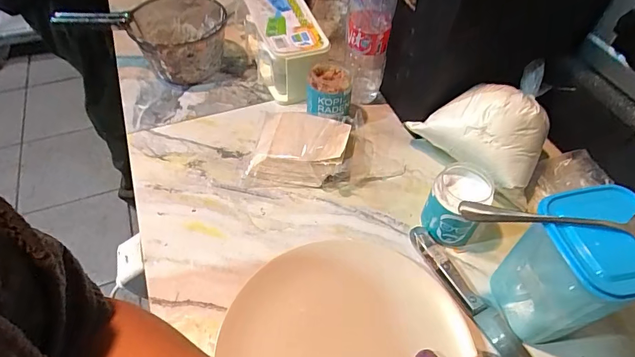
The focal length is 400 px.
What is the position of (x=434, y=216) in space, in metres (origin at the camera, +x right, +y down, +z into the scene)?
(0.137, 0.045, 0.472)

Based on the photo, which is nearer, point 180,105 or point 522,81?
point 522,81

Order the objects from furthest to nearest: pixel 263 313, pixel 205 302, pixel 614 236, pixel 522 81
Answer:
pixel 522 81 > pixel 263 313 > pixel 205 302 > pixel 614 236

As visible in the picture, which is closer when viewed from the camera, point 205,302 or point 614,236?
point 614,236

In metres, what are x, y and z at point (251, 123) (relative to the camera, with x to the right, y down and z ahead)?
(-0.099, -0.083, 0.602)

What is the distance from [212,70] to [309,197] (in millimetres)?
292

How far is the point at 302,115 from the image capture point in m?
0.578

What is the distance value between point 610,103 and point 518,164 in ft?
0.533

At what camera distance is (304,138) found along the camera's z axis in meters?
0.543

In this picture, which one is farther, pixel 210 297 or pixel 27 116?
pixel 27 116

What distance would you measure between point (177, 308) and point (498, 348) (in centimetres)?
34.2

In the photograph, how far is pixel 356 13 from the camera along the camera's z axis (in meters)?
0.562

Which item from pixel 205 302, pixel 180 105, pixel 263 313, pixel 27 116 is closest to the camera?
pixel 205 302

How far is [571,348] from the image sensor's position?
16.60 inches

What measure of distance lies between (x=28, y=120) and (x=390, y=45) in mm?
2007

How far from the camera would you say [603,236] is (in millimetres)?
329

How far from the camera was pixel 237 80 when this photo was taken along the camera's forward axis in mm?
667

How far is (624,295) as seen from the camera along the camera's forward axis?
12.02 inches

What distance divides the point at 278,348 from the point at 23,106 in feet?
6.984

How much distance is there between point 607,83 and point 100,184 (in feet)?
5.608

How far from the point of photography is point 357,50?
22.54 inches

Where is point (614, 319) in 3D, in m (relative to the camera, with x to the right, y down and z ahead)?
(0.319, 0.151, 0.433)

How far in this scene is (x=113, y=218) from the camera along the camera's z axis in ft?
5.361
